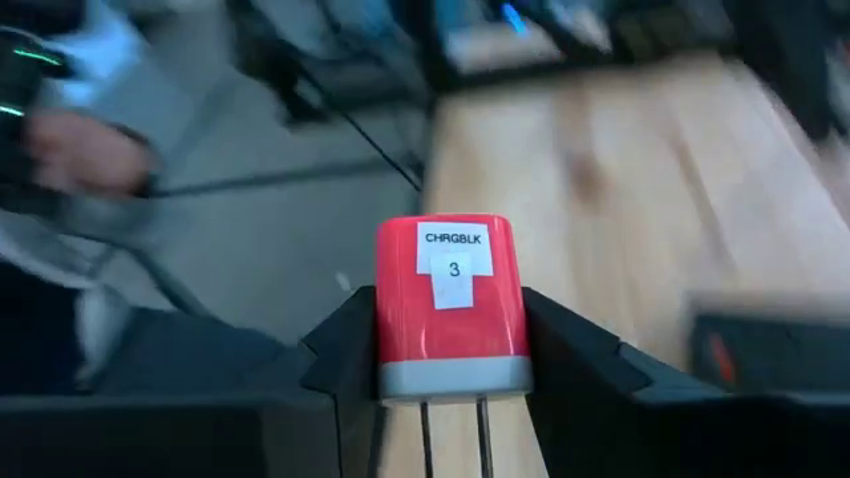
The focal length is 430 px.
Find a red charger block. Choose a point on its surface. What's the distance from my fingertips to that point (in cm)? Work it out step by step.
Where the fingertips would meet: at (464, 311), depth ≈ 10.9 cm
Red charger block: at (453, 343), depth ≈ 8.6 cm
Forward = object depth - fingertip depth = 8.6 - 10.9 = -2.3 cm
Right of the fingertips ≈ -0.4 cm
Down from the fingertips ≈ 0.2 cm
Distance = √(forward² + right² + down²) = √((-2.3)² + (-0.4)² + 0.2²) = 2.3 cm
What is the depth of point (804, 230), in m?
0.371
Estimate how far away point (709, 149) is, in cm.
45.5
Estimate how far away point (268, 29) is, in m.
0.609
